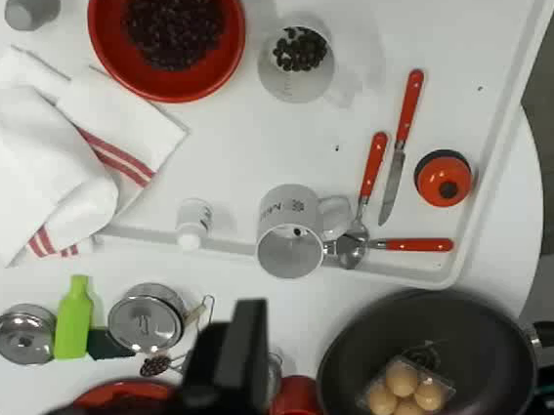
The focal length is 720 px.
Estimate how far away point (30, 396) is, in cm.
109.0
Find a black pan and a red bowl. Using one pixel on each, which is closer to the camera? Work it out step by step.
Black pan: at (494, 347), depth ≈ 103.5 cm
Red bowl: at (108, 31), depth ≈ 76.2 cm
Depths: 76.2 < 103.5
Answer: red bowl
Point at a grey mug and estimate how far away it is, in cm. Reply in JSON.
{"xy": [286, 213], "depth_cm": 85.1}
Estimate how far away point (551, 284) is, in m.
1.61
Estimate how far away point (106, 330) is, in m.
1.01
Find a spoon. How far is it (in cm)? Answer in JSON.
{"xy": [371, 164], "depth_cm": 87.9}
